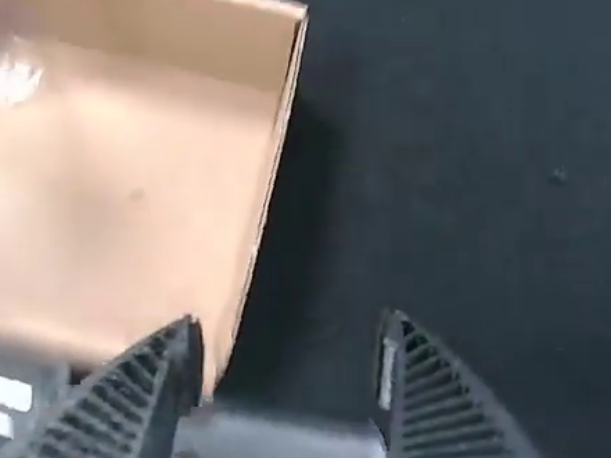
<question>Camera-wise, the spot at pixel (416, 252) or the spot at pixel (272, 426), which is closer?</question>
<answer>spot at pixel (272, 426)</answer>
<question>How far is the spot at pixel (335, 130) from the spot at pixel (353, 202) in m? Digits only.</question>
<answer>0.033</answer>
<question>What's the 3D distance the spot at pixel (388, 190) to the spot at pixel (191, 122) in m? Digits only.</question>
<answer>0.089</answer>
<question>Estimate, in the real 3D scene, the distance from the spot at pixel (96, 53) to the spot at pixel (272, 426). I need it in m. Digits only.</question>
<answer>0.174</answer>
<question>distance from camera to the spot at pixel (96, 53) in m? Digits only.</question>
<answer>0.269</answer>
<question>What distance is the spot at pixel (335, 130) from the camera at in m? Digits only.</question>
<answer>0.274</answer>
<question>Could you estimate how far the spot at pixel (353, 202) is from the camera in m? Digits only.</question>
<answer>0.266</answer>
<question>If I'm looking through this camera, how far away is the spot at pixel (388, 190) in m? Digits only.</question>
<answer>0.270</answer>
